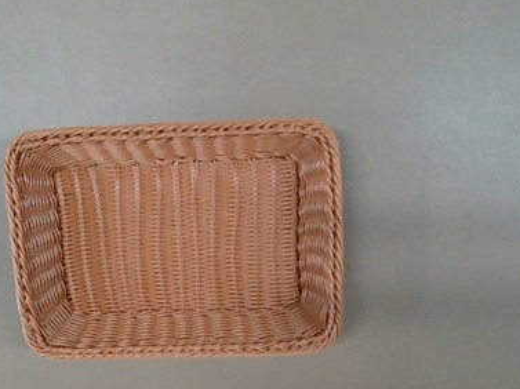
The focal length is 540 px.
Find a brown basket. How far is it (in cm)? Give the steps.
Location: (166, 239)
Endpoints: (12, 245), (341, 235)
Span in pixels = sqrt((341 - 12)^2 + (245 - 235)^2) = 329 px
Real span ≈ 34.5 cm
Depth = focal length * real span / span in pixels = 540 * 34.5 / 329 = 56.6 cm
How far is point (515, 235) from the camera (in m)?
0.61
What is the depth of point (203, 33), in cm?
58.1
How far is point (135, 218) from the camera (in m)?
0.61
